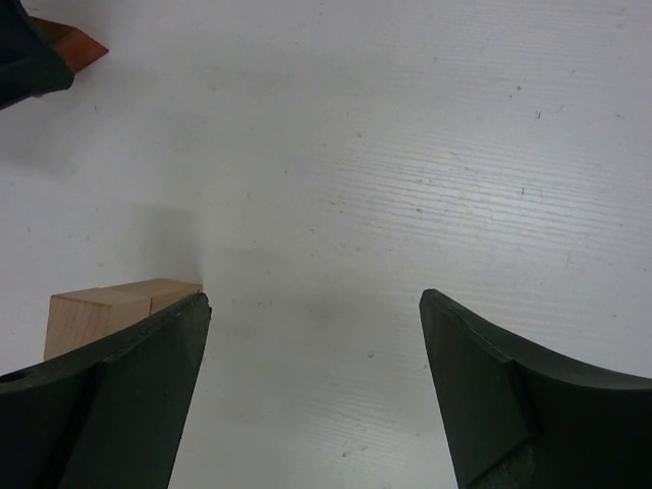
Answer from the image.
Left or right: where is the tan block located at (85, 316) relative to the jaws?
left
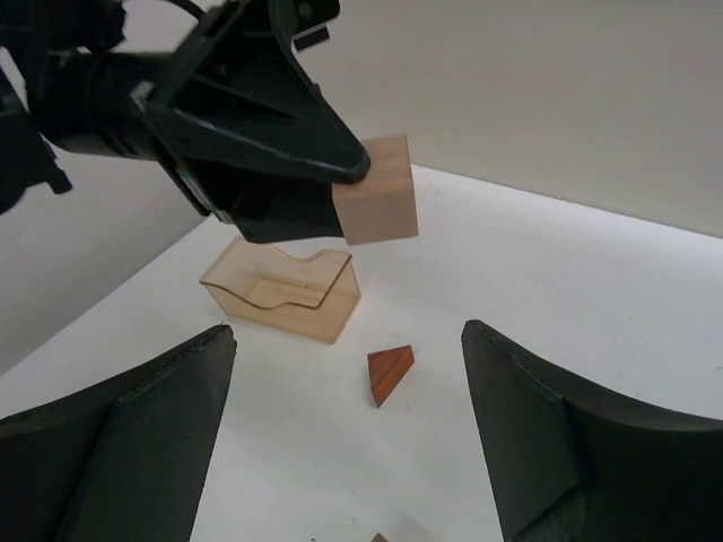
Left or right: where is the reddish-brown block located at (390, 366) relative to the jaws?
right
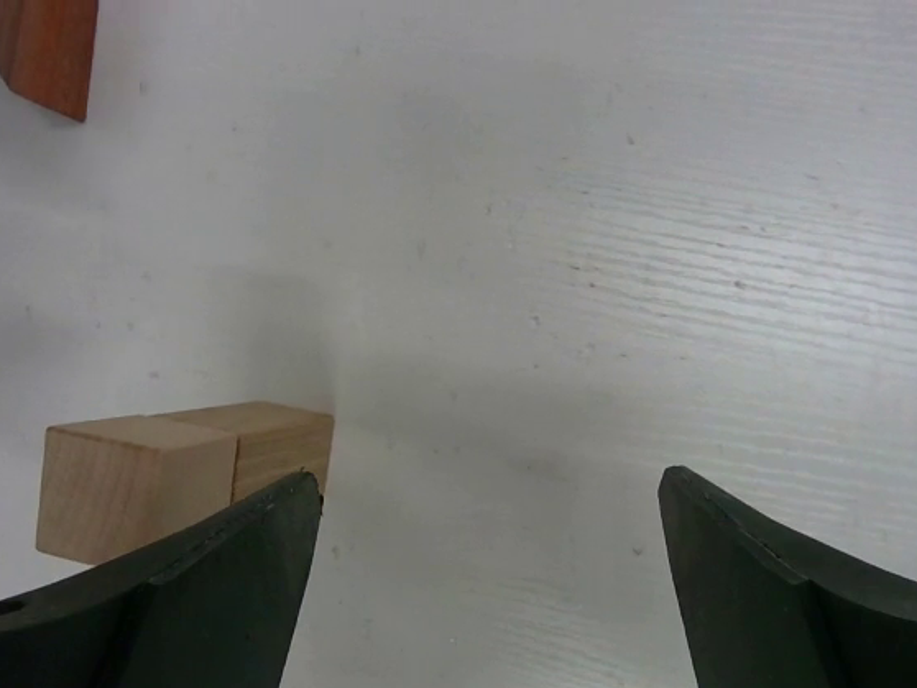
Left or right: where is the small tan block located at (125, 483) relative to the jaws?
left
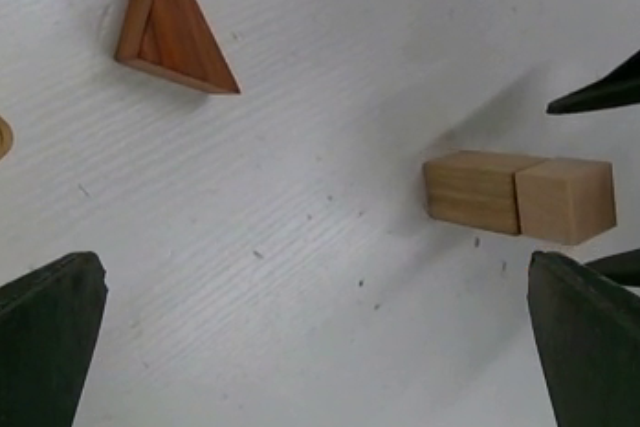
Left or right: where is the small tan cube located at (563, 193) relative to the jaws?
right
